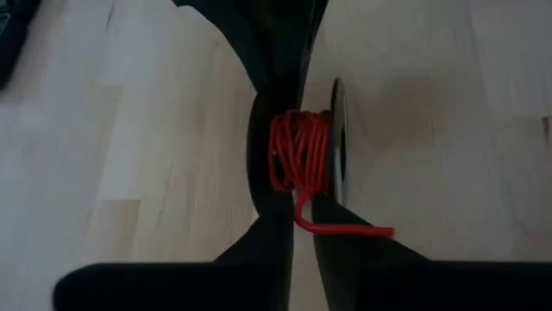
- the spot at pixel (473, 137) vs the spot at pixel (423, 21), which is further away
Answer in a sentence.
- The spot at pixel (423, 21) is farther.
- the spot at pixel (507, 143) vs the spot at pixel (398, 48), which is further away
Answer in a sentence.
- The spot at pixel (398, 48) is farther.
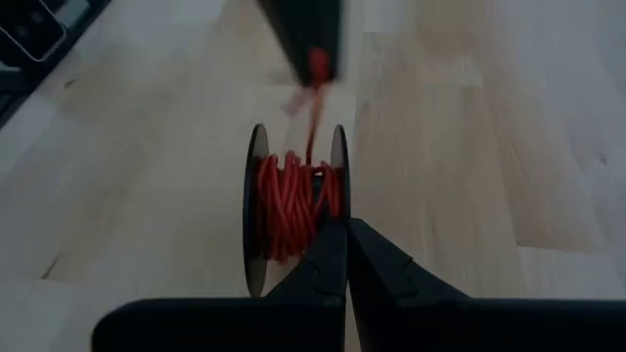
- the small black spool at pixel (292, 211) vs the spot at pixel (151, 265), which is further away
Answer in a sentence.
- The spot at pixel (151, 265) is farther.
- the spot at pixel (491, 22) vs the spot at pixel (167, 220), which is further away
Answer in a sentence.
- The spot at pixel (491, 22) is farther.
